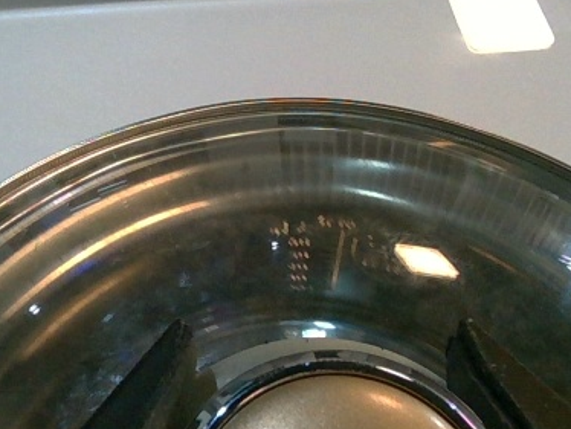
The distance between the lens and pixel column 422, row 190 is 18.7 centimetres.
As far as I can tell, pixel column 425, row 61 is 41.6 centimetres from the camera.
Looking through the camera, pixel column 342, row 40 is about 42.4 centimetres away.
Pixel column 509, row 373 has a depth from the camera of 8.4 centimetres.
Of the two, pixel column 290, row 173 and pixel column 333, row 391, the farther is pixel column 290, row 173.
Pixel column 467, row 26 has a depth from the camera of 43.7 centimetres.
